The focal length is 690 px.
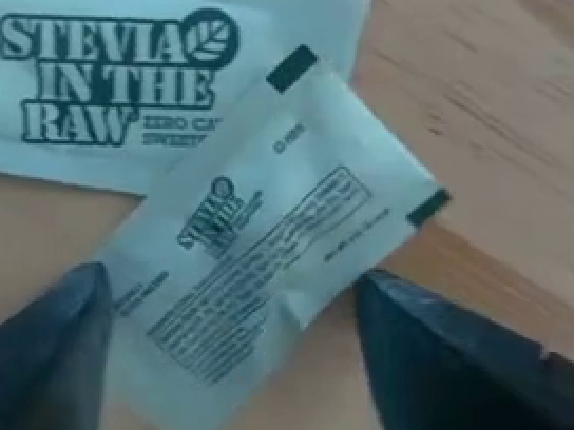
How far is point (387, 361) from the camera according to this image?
9.8cm

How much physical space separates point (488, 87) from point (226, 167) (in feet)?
0.127

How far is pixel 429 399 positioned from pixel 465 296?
0.030 meters

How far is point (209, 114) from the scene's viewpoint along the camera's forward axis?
97 millimetres

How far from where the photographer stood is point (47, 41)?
0.296ft

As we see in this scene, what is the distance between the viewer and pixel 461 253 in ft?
0.363

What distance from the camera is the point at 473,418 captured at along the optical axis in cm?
7.8

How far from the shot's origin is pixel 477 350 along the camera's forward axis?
8.1 cm

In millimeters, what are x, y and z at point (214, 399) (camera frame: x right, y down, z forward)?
(-12, 30, 113)

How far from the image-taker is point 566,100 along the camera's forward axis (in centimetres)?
10.4

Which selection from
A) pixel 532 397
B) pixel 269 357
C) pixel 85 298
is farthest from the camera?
pixel 269 357

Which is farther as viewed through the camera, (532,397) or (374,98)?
(374,98)

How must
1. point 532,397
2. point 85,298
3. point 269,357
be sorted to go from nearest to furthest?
point 532,397
point 85,298
point 269,357

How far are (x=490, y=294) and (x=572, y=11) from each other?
4.3 centimetres

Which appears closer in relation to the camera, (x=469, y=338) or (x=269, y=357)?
(x=469, y=338)

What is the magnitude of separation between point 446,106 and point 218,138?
3.3 centimetres

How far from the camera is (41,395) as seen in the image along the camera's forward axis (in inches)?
2.69

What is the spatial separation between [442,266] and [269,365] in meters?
0.031

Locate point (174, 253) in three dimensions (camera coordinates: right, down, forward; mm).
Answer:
(-17, 6, 103)

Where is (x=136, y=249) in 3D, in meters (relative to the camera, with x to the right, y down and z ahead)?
(-0.023, 0.005, 0.103)

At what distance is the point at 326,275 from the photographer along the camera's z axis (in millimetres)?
107

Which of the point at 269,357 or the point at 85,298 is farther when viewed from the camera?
the point at 269,357
